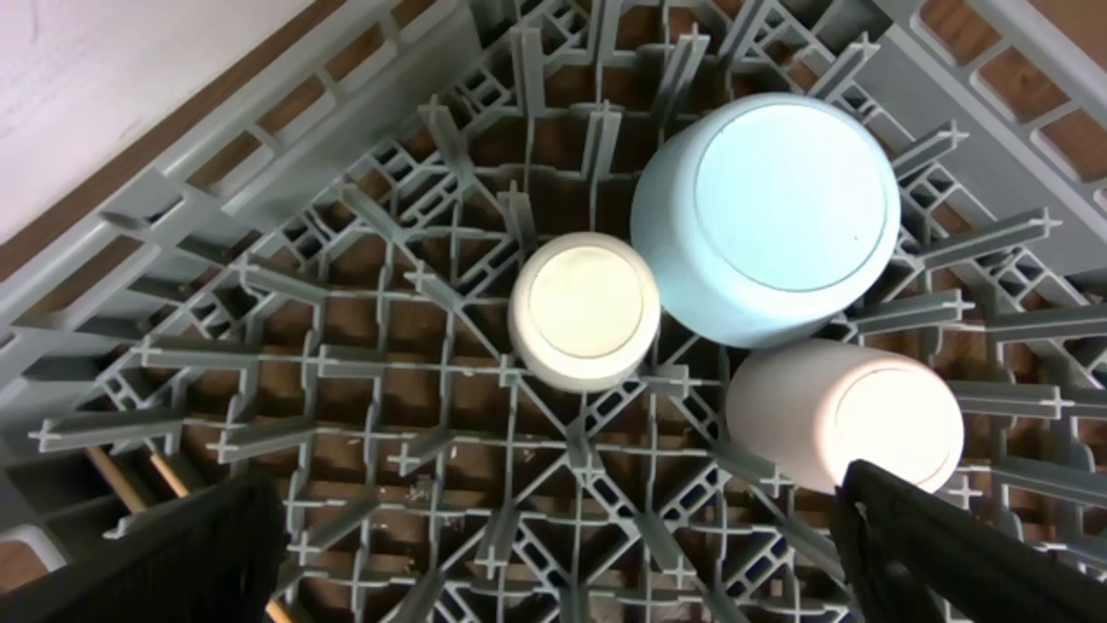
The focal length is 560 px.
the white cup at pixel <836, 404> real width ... 6.0 cm
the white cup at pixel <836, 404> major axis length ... 10.3 cm
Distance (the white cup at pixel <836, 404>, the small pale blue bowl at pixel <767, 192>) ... 8.9 cm
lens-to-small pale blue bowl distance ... 23.2 cm
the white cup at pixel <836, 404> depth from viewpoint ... 21.9 cm
